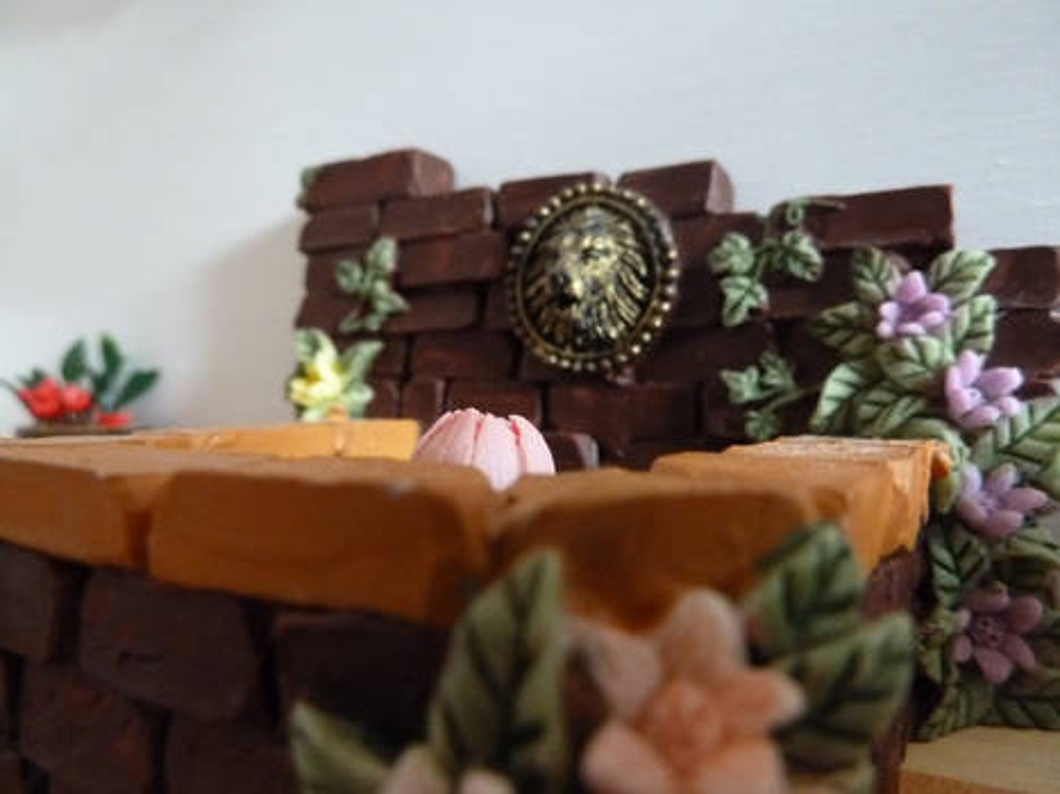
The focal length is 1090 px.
The real width of the lion face sculpture near column 589, row 282 is roughly 1.7 centimetres.
Side to side, the width of the green leaf near column 847, row 693 is about 0.7 centimetres.
The physical width of the lion head medallion near column 591, row 277 comes out to 2.2 centimetres.
